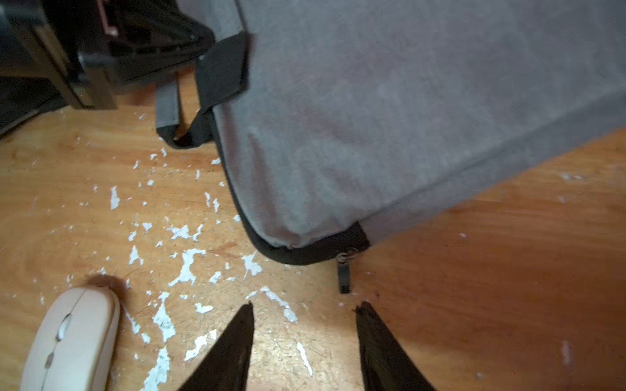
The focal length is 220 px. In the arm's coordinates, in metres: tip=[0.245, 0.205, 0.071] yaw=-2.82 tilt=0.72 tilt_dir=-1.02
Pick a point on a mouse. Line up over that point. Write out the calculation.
Mouse: pixel (71, 339)
Going straight down, the gripper lands at: (326, 293)
Gap right in the image ≈ -0.177 m
Gap up in the image ≈ -0.032 m
Image right, in the arm's axes = (cos(yaw), sin(yaw)) = (cos(-2.82), sin(-2.82)) = (-0.949, -0.316)
Image up, in the arm's axes = (-sin(yaw), cos(yaw)) = (0.316, -0.949)
Move = gap right · image right + gap up · image up = -0.177 · (-0.949, -0.316) + (-0.032) · (0.316, -0.949) = (0.158, 0.086) m
Target = tip + move = (0.245, 0.205) + (0.158, 0.086) = (0.403, 0.291) m
Distance to move = √(0.158² + 0.086²) = 0.180 m
Lined up already (within 0.02 m)? 0.180 ≥ 0.02, so no
